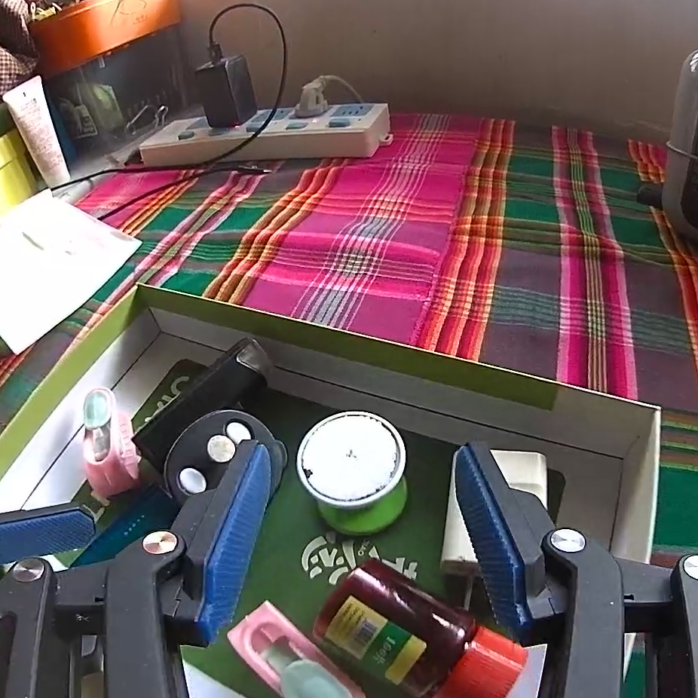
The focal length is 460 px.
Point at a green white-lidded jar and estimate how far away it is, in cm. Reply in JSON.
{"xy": [356, 470], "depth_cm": 13.9}
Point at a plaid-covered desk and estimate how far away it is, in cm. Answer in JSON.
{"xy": [436, 253], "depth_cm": 26.5}
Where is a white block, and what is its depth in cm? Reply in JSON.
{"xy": [528, 469], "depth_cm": 14.2}
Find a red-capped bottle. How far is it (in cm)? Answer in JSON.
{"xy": [421, 641], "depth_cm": 10.1}
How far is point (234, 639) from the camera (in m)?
0.115
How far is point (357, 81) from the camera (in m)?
0.496
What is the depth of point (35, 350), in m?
0.255
